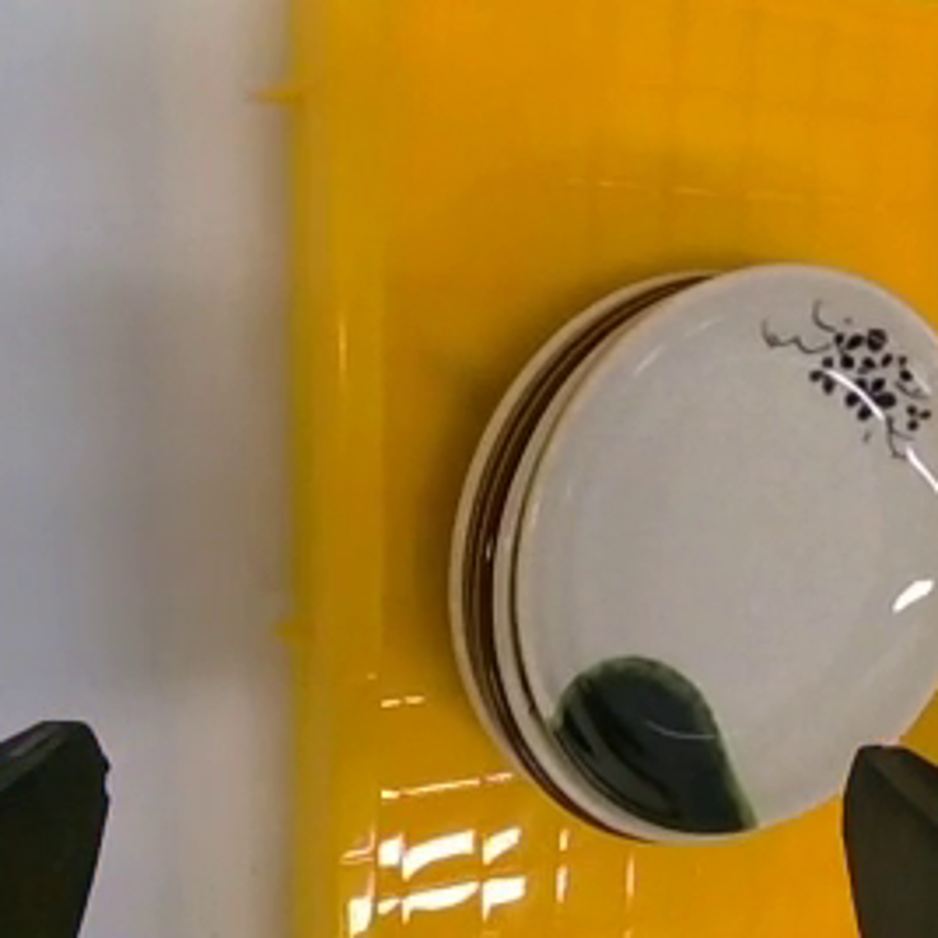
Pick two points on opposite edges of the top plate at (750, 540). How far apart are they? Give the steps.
True span ≈ 15.0 cm
Edge pixels: (752, 271), (752, 827)
Apparent span = 827 − 271 = 556 px
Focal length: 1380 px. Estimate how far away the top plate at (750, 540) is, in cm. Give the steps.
Distance = focal length × true span ÷ apparent span = 1380 × 15.0 ÷ 556 = 37.2 cm
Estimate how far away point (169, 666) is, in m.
0.335
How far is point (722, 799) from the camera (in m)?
0.373
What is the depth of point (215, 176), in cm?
31.3
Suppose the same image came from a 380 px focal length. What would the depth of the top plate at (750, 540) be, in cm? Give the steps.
Distance = focal length × true span ÷ apparent span = 380 × 15.0 ÷ 556 = 10.3 cm
